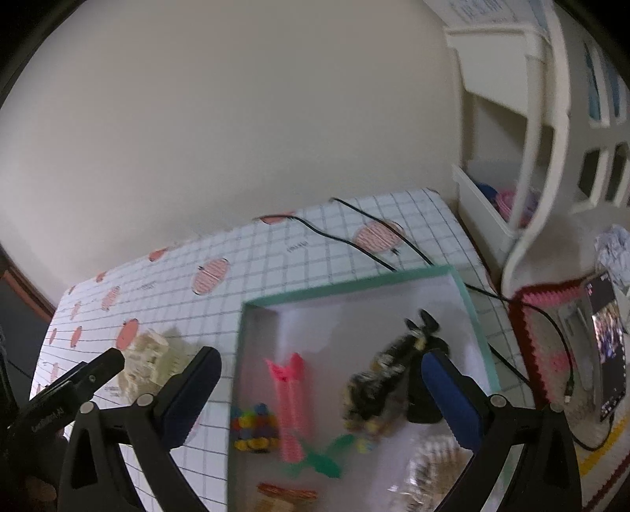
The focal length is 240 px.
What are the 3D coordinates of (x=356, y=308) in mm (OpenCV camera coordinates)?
(39, 33, 253)

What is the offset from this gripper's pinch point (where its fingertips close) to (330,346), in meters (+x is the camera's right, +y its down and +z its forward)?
(0.009, 0.032, 0.106)

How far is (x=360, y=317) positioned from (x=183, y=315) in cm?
25.6

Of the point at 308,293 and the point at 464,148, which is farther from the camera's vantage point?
the point at 464,148

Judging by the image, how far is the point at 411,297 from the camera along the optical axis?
244mm

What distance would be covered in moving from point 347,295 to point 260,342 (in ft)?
0.358

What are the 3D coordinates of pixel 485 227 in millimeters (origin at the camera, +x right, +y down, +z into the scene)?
(280, -86, 334)

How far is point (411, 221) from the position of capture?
327 millimetres

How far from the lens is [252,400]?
0.216 metres

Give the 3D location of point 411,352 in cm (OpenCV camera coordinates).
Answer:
(6.9, 5.6, 16.7)

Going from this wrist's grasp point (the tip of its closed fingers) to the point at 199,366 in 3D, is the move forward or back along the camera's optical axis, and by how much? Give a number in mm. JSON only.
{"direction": "back", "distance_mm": 47}

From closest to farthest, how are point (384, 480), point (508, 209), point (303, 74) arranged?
1. point (384, 480)
2. point (303, 74)
3. point (508, 209)

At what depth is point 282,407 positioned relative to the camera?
7.27 inches

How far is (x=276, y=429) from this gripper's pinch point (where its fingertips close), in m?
0.108

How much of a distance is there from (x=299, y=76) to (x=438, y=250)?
0.339 m

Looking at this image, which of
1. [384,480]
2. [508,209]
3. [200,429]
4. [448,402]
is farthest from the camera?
[508,209]

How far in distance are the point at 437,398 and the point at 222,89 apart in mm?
466

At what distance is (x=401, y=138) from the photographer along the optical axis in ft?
1.202

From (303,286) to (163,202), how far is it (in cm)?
39.9

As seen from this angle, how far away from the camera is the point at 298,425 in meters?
0.181

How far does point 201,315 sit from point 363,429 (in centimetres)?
25.9

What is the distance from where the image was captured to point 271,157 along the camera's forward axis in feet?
1.304

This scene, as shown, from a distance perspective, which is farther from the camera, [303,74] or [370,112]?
[370,112]

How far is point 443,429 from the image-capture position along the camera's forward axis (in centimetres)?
15.7

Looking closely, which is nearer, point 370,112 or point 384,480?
point 384,480

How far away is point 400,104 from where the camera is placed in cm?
31.8

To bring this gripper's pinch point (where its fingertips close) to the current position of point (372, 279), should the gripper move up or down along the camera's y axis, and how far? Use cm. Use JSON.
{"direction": "up", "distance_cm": 3.5}
